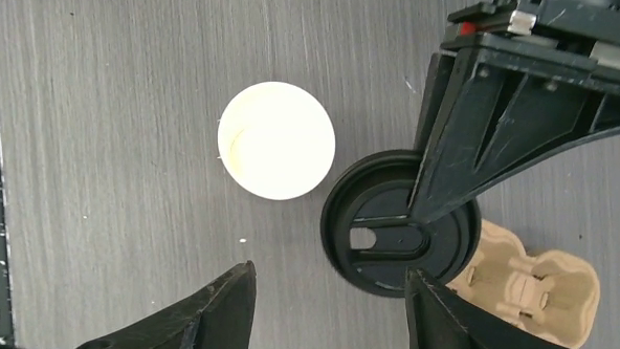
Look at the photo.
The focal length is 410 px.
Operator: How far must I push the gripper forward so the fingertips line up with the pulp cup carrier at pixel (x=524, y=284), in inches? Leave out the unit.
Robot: 5.5
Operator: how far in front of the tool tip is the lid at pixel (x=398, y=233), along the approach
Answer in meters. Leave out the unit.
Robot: 0.056
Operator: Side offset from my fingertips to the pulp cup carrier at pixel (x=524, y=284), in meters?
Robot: 0.192 to the right
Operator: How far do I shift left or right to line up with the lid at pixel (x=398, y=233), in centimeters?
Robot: 3.5 to the right
